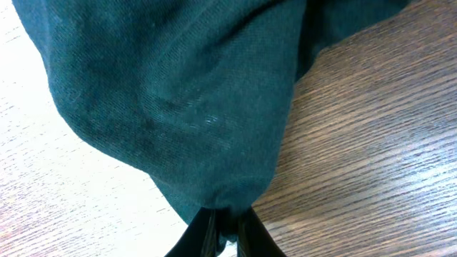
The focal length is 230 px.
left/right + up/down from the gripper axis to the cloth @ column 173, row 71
Left: 1.7cm and up: 5.5cm
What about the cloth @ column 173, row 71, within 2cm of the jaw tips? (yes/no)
No
